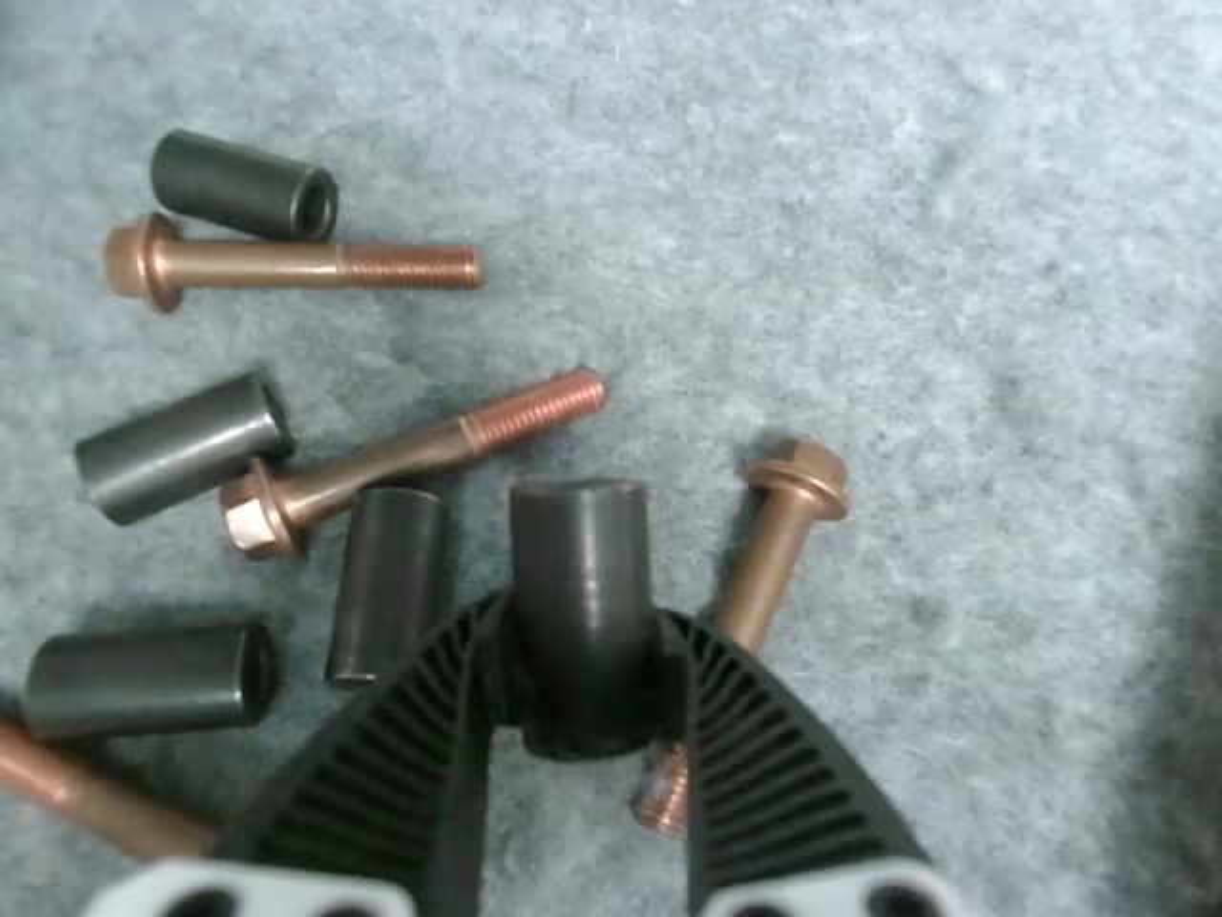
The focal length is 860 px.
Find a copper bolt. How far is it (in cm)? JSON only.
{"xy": [270, 511], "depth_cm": 14.9}
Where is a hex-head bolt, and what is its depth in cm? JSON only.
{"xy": [804, 476], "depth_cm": 15.5}
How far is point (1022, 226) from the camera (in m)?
0.199
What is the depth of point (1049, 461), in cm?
17.5
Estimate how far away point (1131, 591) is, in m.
0.164
